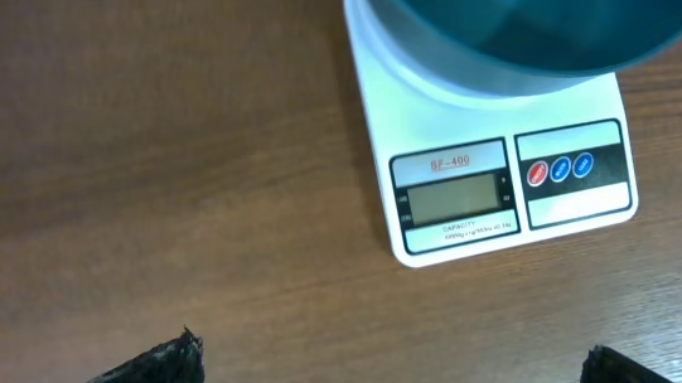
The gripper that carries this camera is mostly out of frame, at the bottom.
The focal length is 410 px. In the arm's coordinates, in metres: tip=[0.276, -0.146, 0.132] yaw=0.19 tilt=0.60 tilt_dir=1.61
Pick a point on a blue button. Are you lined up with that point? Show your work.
Blue button: at (584, 163)
Going straight down, the gripper lands at: (370, 312)
Gap right in the image ≈ 0.123 m
Gap up in the image ≈ 0.087 m
Image right, in the arm's axes = (cos(yaw), sin(yaw)) = (cos(0.19), sin(0.19)) = (0.982, 0.189)
Image up, in the arm's axes = (-sin(yaw), cos(yaw)) = (-0.189, 0.982)
Move = gap right * image right + gap up * image up = 0.123 * (0.982, 0.189) + 0.087 * (-0.189, 0.982) = (0.104, 0.109) m
Target = tip + move = (0.276, -0.146) + (0.104, 0.109) = (0.380, -0.037) m
Distance to move = sqrt(0.104^2 + 0.109^2) = 0.151 m
Lined up (within 0.02 m)? 0.151 >= 0.02, so no
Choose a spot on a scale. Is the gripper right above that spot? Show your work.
Scale: at (506, 168)
Going straight down, the gripper lands at: (370, 312)
Gap right in the image ≈ 0.075 m
Gap up in the image ≈ 0.082 m
Image right, in the arm's axes = (cos(yaw), sin(yaw)) = (cos(0.19), sin(0.19)) = (0.982, 0.189)
Image up, in the arm's axes = (-sin(yaw), cos(yaw)) = (-0.189, 0.982)
Move = gap right * image right + gap up * image up = 0.075 * (0.982, 0.189) + 0.082 * (-0.189, 0.982) = (0.058, 0.095) m
Target = tip + move = (0.276, -0.146) + (0.058, 0.095) = (0.334, -0.051) m
Distance to move = sqrt(0.058^2 + 0.095^2) = 0.111 m
Lined up (within 0.02 m)? 0.111 >= 0.02, so no
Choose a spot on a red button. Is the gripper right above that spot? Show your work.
Red button: at (537, 174)
Going straight down, the gripper lands at: (370, 312)
Gap right in the image ≈ 0.094 m
Gap up in the image ≈ 0.080 m
Image right, in the arm's axes = (cos(yaw), sin(yaw)) = (cos(0.19), sin(0.19)) = (0.982, 0.189)
Image up, in the arm's axes = (-sin(yaw), cos(yaw)) = (-0.189, 0.982)
Move = gap right * image right + gap up * image up = 0.094 * (0.982, 0.189) + 0.080 * (-0.189, 0.982) = (0.077, 0.096) m
Target = tip + move = (0.276, -0.146) + (0.077, 0.096) = (0.353, -0.050) m
Distance to move = sqrt(0.077^2 + 0.096^2) = 0.123 m
Lined up (within 0.02 m)? 0.123 >= 0.02, so no
